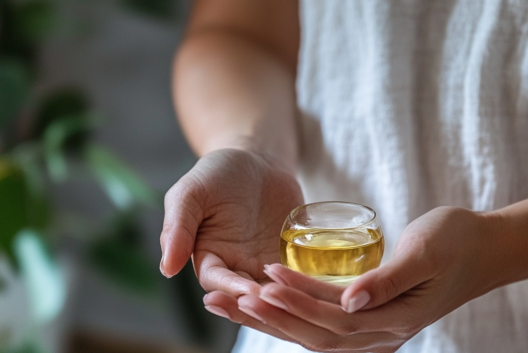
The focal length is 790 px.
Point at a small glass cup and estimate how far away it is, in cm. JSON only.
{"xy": [331, 241], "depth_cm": 49.9}
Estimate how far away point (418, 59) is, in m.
0.60
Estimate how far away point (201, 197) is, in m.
0.51
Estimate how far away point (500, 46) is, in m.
0.56
